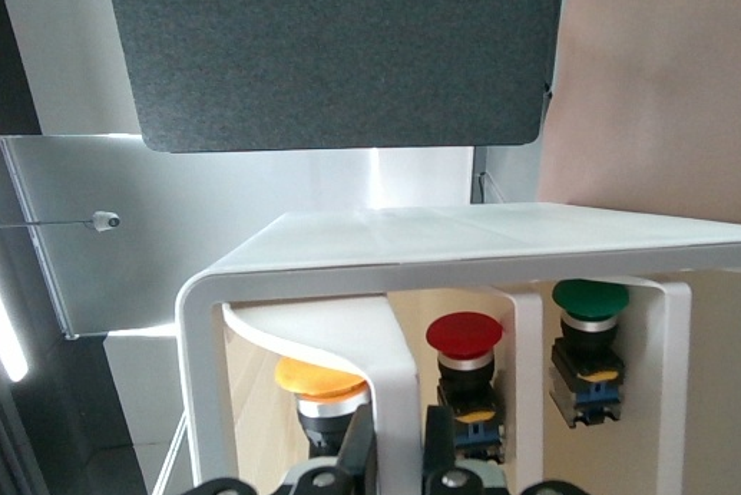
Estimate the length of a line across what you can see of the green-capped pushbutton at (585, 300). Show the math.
Physical size: about 3.7 cm
Opposite edges: (553, 300), (628, 300)
Size in the image = 628 - 553 = 75 px
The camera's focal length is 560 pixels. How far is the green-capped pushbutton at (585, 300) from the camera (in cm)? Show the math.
Distance = focal length * physical size / size in the image = 560 * 3.7 / 75 = 27.6 cm
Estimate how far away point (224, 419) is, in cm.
22.2
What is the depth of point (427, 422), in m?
0.147
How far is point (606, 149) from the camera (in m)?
0.506
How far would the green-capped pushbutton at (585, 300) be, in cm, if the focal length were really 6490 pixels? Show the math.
Distance = focal length * physical size / size in the image = 6490 * 3.7 / 75 = 320.2 cm
